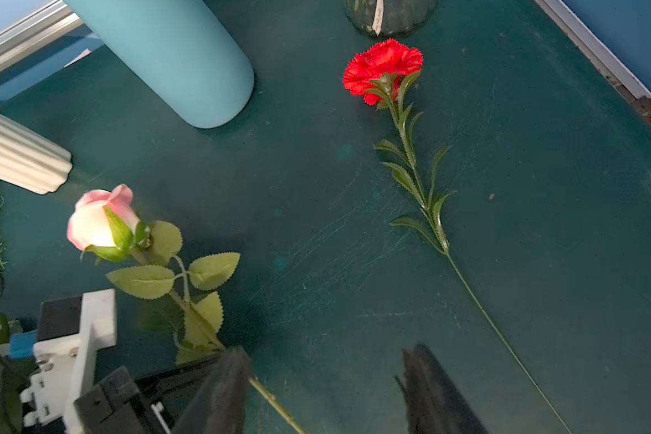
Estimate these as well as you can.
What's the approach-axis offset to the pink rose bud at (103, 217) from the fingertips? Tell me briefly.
0.199 meters.
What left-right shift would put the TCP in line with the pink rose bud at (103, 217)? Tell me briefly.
Something like 0.184 meters to the left.
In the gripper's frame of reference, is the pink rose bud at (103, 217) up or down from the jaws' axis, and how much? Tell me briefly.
Move 0.091 meters down.
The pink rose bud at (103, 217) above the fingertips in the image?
Yes.
